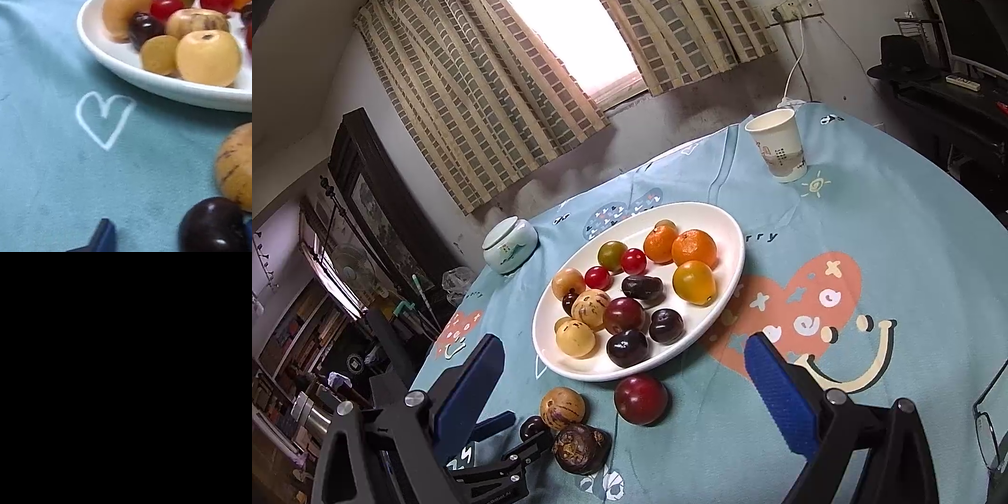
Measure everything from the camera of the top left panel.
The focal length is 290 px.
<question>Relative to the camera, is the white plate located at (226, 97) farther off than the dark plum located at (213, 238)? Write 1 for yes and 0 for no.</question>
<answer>1</answer>
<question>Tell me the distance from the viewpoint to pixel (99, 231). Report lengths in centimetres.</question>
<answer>10.8 centimetres</answer>
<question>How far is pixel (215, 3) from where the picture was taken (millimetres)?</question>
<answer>242 millimetres</answer>
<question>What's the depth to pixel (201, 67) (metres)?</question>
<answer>0.158 metres</answer>
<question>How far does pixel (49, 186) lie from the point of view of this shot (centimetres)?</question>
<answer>15.6 centimetres</answer>
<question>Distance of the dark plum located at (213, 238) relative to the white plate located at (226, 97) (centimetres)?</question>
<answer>6.8 centimetres</answer>
